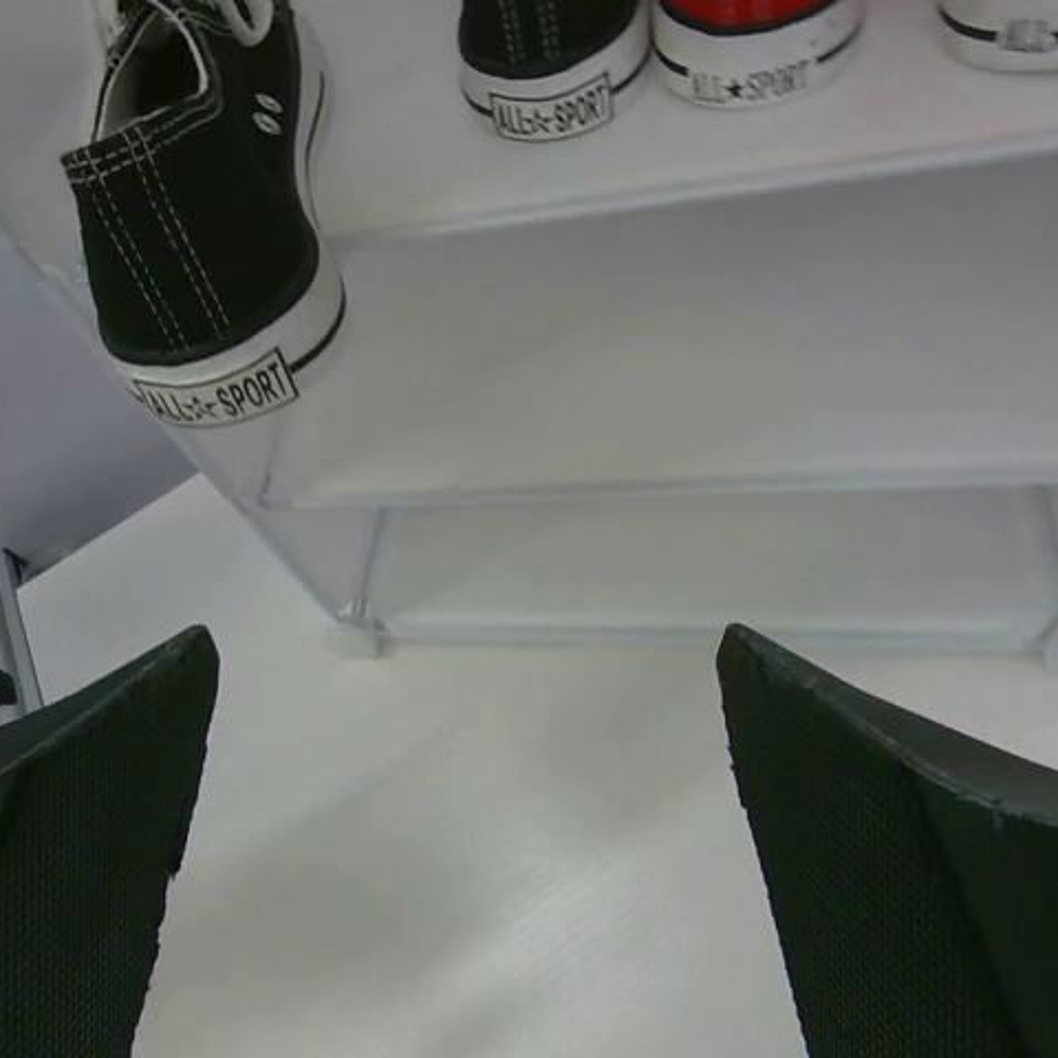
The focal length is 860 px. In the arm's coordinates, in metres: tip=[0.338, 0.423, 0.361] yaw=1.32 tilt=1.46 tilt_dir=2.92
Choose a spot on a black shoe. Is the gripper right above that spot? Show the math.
Black shoe: at (217, 281)
Going straight down, the gripper lands at: (644, 944)
Error right in the picture ≈ -0.056 m
Error up in the picture ≈ 0.099 m
Picture right, in the arm's axes = (cos(yaw), sin(yaw)) = (cos(1.32), sin(1.32)) = (0.248, 0.969)
Picture up, in the arm's axes = (-sin(yaw), cos(yaw)) = (-0.969, 0.248)
Move = error right · picture right + error up · picture up = -0.056 · (0.248, 0.969) + 0.099 · (-0.969, 0.248) = (-0.110, -0.030) m
Goal = tip + move = (0.338, 0.423) + (-0.110, -0.030) = (0.228, 0.393) m
Distance to move = √((-0.110)² + (-0.030)²) = 0.114 m
Lined up (within 0.02 m)? 0.114 ≥ 0.02, so no
